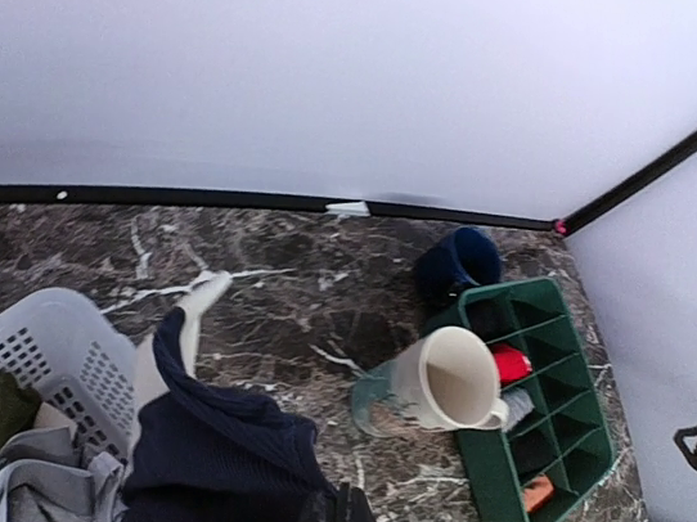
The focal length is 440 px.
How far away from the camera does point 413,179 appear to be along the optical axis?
0.613 m

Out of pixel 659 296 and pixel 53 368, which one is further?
pixel 659 296

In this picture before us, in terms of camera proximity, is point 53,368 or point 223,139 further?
point 223,139

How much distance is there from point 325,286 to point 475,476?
29.2 cm

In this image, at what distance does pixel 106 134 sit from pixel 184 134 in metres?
0.080

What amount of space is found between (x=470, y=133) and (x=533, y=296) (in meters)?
0.266

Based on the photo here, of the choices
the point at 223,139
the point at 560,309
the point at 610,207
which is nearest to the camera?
the point at 223,139

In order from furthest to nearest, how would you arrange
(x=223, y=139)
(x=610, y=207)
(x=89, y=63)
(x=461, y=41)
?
(x=610, y=207)
(x=223, y=139)
(x=461, y=41)
(x=89, y=63)

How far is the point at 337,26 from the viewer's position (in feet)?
1.130

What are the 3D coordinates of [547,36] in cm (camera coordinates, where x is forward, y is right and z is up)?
(40.4, 21.7, 24.2)

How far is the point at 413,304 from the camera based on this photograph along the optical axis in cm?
56.5

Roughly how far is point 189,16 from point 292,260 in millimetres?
289

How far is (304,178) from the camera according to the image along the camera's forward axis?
0.542 m

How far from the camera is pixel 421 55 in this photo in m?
0.401

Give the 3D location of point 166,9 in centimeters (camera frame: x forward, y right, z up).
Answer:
(28.0, -13.6, 19.4)

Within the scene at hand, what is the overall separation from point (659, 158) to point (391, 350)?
27.79 inches

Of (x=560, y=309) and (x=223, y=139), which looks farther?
(x=560, y=309)

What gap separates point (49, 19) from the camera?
0.802 ft

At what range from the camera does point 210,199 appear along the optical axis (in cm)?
49.3

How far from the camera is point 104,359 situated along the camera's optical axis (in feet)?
0.905

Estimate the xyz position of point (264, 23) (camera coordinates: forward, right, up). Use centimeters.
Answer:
(32.2, -6.7, 19.5)

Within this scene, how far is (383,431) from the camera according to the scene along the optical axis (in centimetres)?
42.1

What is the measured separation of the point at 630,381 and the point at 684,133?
0.524m
